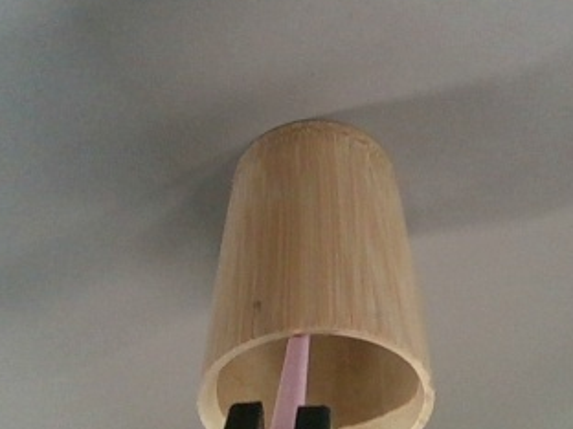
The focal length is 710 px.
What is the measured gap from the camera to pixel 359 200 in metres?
0.290

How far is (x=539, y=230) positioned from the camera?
1.188 ft

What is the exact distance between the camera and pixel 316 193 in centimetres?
28.7

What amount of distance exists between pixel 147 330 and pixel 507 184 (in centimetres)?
21.9

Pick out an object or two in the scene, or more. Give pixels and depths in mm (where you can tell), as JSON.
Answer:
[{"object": "brown cylindrical bamboo cup", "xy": [314, 297], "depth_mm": 246}, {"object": "chopstick", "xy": [287, 420]}]

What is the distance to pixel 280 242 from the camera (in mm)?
269

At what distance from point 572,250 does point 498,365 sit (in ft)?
0.321

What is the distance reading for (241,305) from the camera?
0.256 meters

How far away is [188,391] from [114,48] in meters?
0.234

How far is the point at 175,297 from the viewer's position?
40.2cm

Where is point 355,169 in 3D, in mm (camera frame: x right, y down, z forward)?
(30, -20, 305)

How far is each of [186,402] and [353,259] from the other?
0.783 feet

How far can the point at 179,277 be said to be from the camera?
1.285ft

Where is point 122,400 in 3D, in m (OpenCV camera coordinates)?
(-0.103, 0.117, 0.461)

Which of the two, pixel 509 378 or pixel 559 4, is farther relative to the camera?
pixel 509 378

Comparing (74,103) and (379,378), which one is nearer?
(379,378)

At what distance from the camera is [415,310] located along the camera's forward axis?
0.900ft

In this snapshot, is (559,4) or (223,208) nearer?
(559,4)
